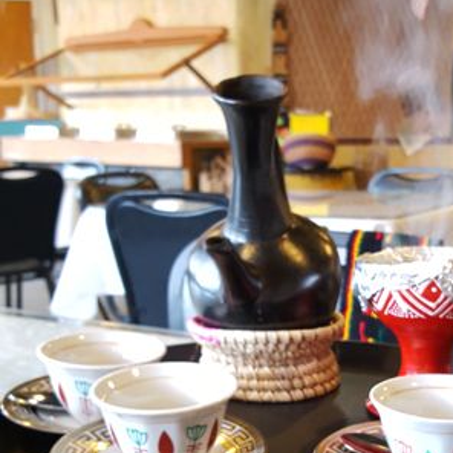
Prompt: In the real world which is larger: the black clay coffee pot located at 260,231 or the woven straw stand located at 274,360?
Response: It's the black clay coffee pot.

Prompt: Seen from the camera, which is farther off, the black clay coffee pot located at 260,231 or the decorated cup with floral motif located at 444,427?
Response: The black clay coffee pot is farther.

